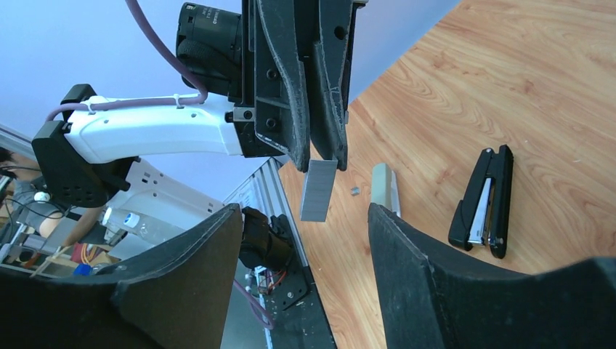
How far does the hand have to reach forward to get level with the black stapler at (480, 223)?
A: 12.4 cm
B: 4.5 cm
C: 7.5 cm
A
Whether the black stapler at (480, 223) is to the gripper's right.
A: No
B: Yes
B
